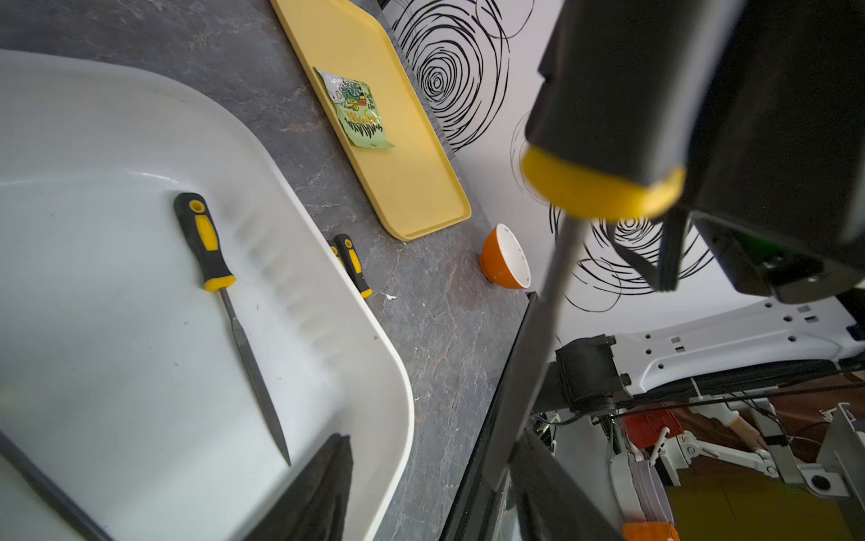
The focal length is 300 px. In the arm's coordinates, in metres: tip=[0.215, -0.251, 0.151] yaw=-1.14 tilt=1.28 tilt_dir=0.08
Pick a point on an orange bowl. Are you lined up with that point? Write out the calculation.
Orange bowl: pixel (512, 277)
Where the gripper would land if it went straight down: (237, 477)
Gap right in the image ≈ 0.318 m
Gap up in the image ≈ 0.287 m
Image right, in the arm's axes = (cos(yaw), sin(yaw)) = (cos(-1.14), sin(-1.14)) = (0.418, -0.909)
Image up, in the arm's axes = (-sin(yaw), cos(yaw)) = (0.909, 0.418)
Move = gap right × image right + gap up × image up = 0.318 × (0.418, -0.909) + 0.287 × (0.909, 0.418) = (0.394, -0.169) m
Goal = tip + move = (0.215, -0.251) + (0.394, -0.169) = (0.609, -0.420) m
Distance to move = √(0.394² + (-0.169)²) = 0.429 m
Lined up (within 0.02 m)? 0.429 ≥ 0.02, so no
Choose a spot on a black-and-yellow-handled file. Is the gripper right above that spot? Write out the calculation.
Black-and-yellow-handled file: pixel (343, 239)
Where the gripper would land if it went straight down: (237, 477)
Gap right in the image ≈ 0.024 m
Gap up in the image ≈ 0.179 m
Image right, in the arm's axes = (cos(yaw), sin(yaw)) = (cos(-1.14), sin(-1.14)) = (0.418, -0.909)
Image up, in the arm's axes = (-sin(yaw), cos(yaw)) = (0.909, 0.418)
Move = gap right × image right + gap up × image up = 0.024 × (0.418, -0.909) + 0.179 × (0.909, 0.418) = (0.173, 0.053) m
Goal = tip + move = (0.215, -0.251) + (0.173, 0.053) = (0.388, -0.198) m
Distance to move = √(0.173² + 0.053²) = 0.181 m
Lined up (within 0.02 m)? 0.181 ≥ 0.02, so no
